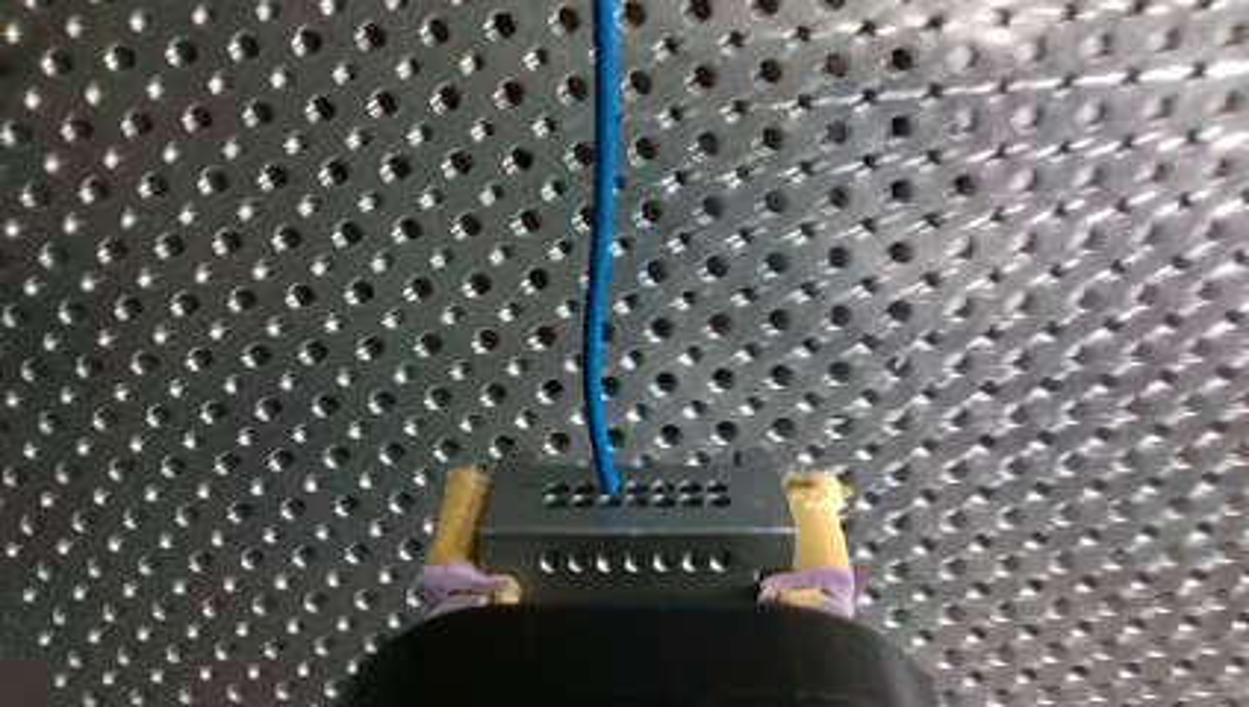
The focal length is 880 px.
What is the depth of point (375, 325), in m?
0.29
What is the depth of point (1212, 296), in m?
0.28
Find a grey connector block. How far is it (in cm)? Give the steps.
Pixel: (678, 540)
Edges: (481, 529), (793, 525)
Size in the image = √((793 − 481)² + (529 − 525)²) = 312 px
Physical size ≈ 3.5 cm
Depth = focal length × physical size / size in the image = 880 × 3.5 / 312 = 9.9 cm
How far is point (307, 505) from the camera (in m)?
0.32
